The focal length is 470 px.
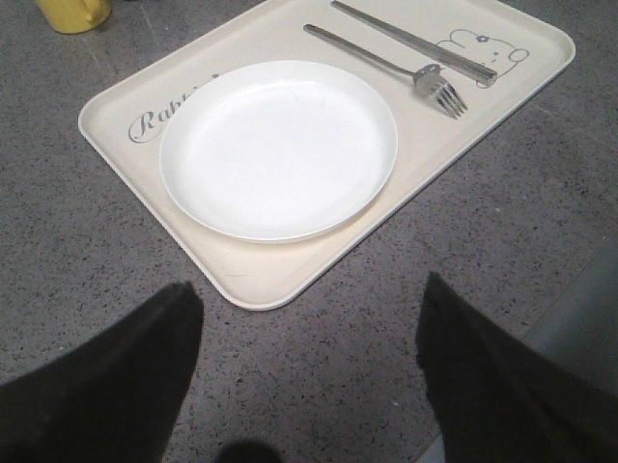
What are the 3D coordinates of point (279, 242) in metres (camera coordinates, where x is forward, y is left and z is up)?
(0.322, 0.021, -0.022)

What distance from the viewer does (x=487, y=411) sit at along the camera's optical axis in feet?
0.275

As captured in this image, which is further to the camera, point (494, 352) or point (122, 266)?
point (122, 266)

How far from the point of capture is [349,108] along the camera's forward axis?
0.398 meters

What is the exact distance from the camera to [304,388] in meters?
0.280

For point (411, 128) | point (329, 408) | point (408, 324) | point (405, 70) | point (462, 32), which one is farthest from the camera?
point (462, 32)

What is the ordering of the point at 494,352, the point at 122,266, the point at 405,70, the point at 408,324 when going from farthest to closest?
the point at 405,70, the point at 122,266, the point at 408,324, the point at 494,352

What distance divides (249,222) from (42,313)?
149 mm

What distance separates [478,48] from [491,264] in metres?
0.224

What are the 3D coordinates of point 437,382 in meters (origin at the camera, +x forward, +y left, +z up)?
(0.105, -0.028, -0.038)

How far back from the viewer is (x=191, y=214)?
33.2 cm

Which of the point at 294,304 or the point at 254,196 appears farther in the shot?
the point at 254,196

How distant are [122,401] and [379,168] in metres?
0.294

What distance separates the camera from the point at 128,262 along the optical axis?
0.337 meters

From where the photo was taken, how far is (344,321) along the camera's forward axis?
0.989 ft

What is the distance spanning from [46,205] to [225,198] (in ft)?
0.464

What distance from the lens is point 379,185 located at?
340 mm

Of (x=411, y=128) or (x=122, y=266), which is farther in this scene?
(x=411, y=128)

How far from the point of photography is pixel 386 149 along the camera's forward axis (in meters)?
0.362

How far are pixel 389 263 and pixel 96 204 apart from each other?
22.8 cm

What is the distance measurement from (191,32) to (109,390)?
1.547 ft

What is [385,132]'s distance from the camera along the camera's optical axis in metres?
0.370

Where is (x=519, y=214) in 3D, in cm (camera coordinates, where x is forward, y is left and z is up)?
(33.7, -14.9, -0.3)
